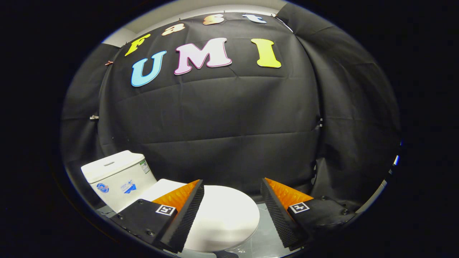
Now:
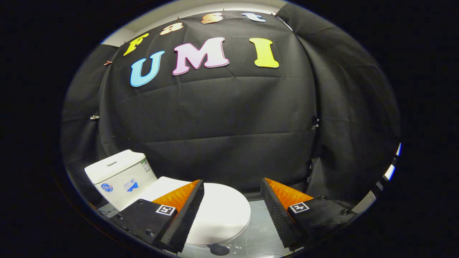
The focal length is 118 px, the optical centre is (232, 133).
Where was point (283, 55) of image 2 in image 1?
[284, 55]
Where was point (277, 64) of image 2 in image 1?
[279, 64]
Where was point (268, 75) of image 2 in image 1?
[270, 74]
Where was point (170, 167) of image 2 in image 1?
[170, 169]
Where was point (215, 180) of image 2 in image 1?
[218, 182]
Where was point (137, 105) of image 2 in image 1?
[138, 105]
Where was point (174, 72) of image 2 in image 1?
[176, 72]
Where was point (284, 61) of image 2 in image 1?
[286, 61]
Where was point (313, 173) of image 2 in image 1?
[318, 174]
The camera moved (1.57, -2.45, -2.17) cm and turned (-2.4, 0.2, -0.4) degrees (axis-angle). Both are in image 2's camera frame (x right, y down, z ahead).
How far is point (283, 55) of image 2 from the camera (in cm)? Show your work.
Same point in image 1: (284, 55)
Lens distortion: too large to triangulate
Depth: about 56.3 cm
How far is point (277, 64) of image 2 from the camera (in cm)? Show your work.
Same point in image 1: (279, 64)
Lens distortion: too large to triangulate
Depth: about 58.5 cm
